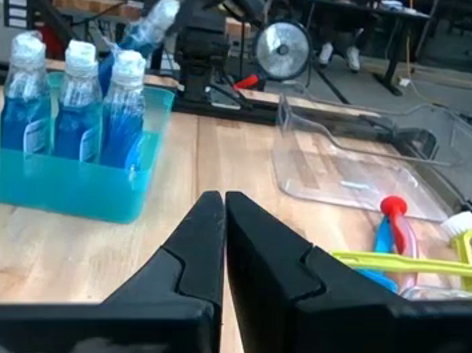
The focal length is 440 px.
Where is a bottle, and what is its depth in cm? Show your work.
Position in the image: (79, 116)
Edges: (75, 158), (83, 43)
Size in the image = sqrt((83 - 75)**2 + (158 - 43)**2) = 115 px
Actual size ~ 11.1 cm
Depth = focal length * actual size / size in the image = 440 * 11.1 / 115 = 42.5 cm
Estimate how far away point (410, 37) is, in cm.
432.1
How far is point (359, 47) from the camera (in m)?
4.39
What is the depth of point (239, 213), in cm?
9.3
